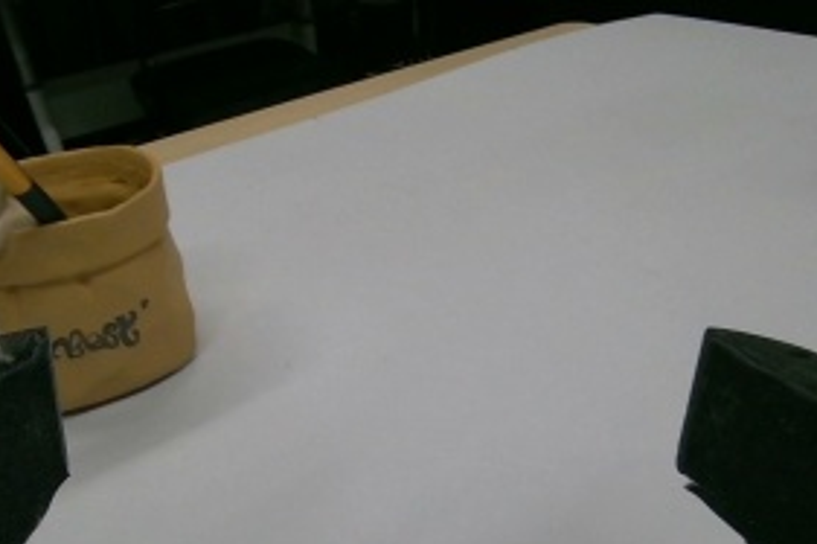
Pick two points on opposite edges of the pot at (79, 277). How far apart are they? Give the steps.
Real size ≈ 9.8 cm
Edge pixels: (43, 159), (100, 402)
Apparent size = √((100 - 43)² + (402 - 159)²) = 250 px
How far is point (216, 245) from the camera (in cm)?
33.4
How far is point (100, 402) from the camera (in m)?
0.247
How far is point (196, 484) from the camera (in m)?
0.213
